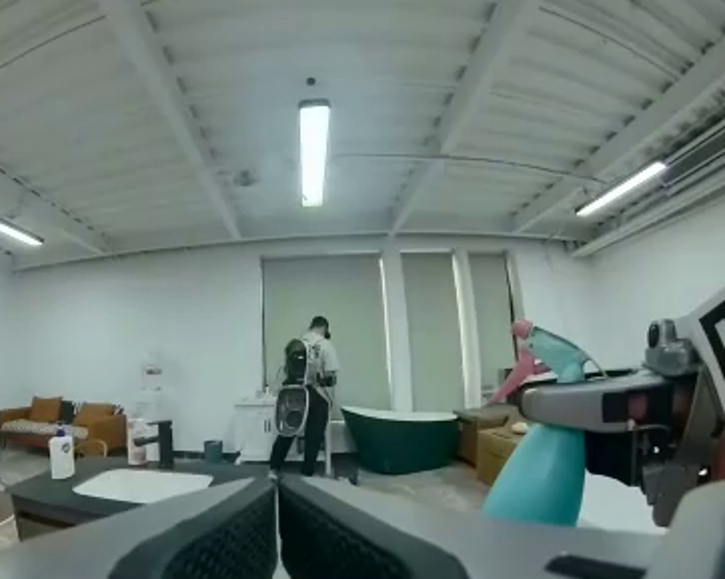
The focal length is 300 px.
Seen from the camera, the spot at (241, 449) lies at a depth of 259 centimeters.
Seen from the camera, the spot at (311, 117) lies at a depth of 164 centimeters.
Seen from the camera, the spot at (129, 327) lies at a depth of 297 centimeters.
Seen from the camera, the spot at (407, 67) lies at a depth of 176 centimeters.
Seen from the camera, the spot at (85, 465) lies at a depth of 70 centimeters.
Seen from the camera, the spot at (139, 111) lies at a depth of 153 centimeters.
